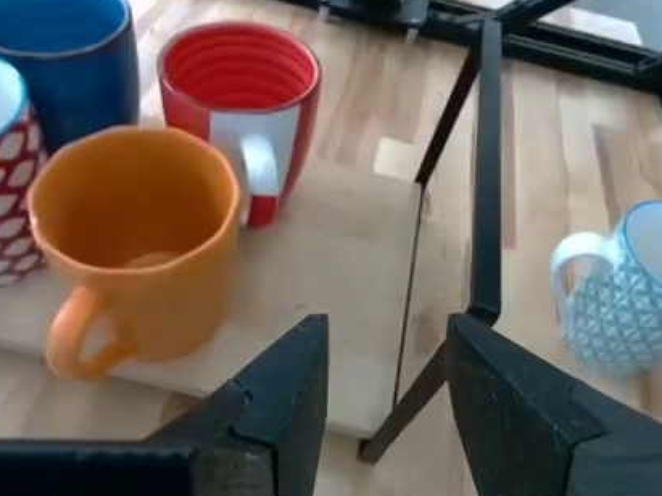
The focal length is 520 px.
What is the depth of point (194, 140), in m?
0.256
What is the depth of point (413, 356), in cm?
36.1
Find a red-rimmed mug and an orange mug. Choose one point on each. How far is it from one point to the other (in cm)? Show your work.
Red-rimmed mug: at (237, 71), depth ≈ 32.1 cm
Orange mug: at (134, 194), depth ≈ 27.7 cm
Difference across the image ≈ 9.2 cm
Depth difference = 32.1 − 27.7 = 4.4 cm
Straight-line distance = √(difference across the image² + depth difference²) = √(9.2² + 4.4²) = 10.2 cm
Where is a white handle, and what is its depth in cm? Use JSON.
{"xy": [585, 243], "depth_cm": 32.1}
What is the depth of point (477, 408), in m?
0.087
